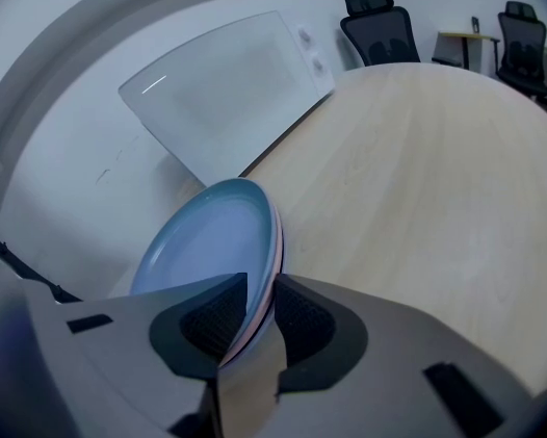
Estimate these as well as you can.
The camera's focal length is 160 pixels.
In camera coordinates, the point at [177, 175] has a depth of 55 centimeters.
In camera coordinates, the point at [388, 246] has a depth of 13 centimeters.
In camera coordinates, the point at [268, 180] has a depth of 26 centimeters.
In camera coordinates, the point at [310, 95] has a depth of 30 centimeters.
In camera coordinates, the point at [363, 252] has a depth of 14 centimeters.
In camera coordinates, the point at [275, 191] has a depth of 24 centimeters.
